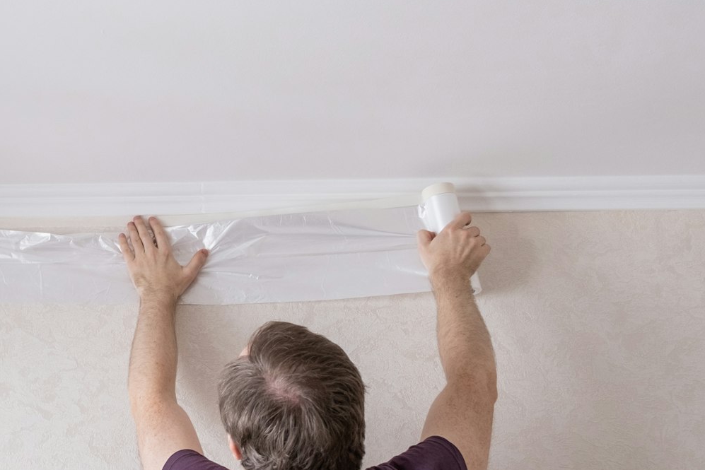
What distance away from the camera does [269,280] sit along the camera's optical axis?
5.59 feet

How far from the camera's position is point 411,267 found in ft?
5.68

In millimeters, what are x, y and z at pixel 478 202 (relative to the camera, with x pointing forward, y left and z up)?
(1824, -249, 62)

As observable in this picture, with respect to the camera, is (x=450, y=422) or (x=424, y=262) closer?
(x=450, y=422)

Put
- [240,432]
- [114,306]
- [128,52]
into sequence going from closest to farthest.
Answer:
[240,432] → [128,52] → [114,306]

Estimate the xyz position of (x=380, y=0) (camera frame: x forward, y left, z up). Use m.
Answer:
(1.36, -0.04, 0.34)

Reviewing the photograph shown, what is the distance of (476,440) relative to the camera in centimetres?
137

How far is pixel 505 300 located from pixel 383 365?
0.90ft

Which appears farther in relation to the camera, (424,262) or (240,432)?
(424,262)

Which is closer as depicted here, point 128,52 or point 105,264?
point 128,52

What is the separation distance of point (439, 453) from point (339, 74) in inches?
25.1

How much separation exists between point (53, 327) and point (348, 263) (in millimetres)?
572

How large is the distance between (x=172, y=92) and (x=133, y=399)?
52cm

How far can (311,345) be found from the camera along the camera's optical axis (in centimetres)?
125

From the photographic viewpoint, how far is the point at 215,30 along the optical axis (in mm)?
1396

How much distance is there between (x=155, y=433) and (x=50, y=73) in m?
0.60

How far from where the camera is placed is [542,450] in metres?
1.64

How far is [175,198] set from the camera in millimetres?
1761

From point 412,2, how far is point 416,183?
1.63ft

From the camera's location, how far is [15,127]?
1583 mm

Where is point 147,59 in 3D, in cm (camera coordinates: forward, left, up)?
(145, 33, 28)

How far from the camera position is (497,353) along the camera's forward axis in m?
1.70

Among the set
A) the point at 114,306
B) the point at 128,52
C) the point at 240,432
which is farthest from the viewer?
the point at 114,306
